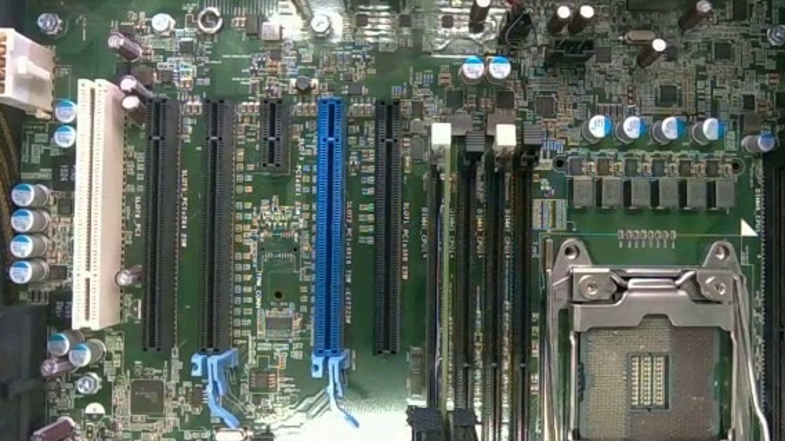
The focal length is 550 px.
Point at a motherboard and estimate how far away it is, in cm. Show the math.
Position in the image: (364, 209)
Endpoints: (26, 271), (762, 256)
Size in pixels = sqrt((762 - 26)**2 + (271 - 256)**2) = 736 px
True size ~ 27.0 cm
Depth = focal length * true size / size in pixels = 550 * 27.0 / 736 = 20.2 cm
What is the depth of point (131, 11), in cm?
20.2
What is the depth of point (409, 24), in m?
0.20
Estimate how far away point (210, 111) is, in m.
0.20
